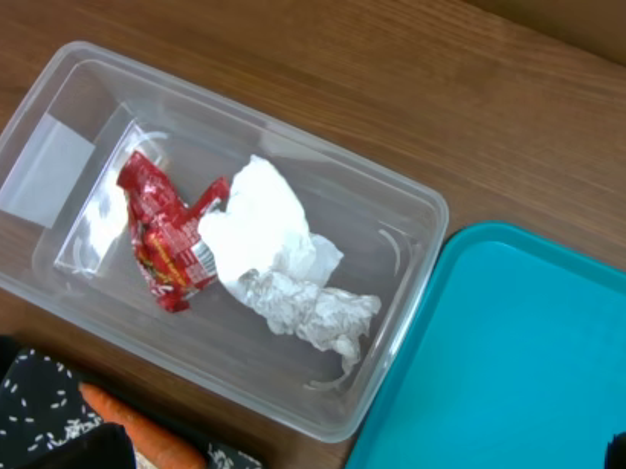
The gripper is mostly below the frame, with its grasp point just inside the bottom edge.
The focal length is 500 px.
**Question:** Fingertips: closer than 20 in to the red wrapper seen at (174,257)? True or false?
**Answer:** true

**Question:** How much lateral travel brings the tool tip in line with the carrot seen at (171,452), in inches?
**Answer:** 6.3 in left

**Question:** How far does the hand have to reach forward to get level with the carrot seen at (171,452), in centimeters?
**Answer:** approx. 22.4 cm

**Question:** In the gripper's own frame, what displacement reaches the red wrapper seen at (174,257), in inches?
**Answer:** 6.4 in left; 3.7 in down; 11.9 in forward

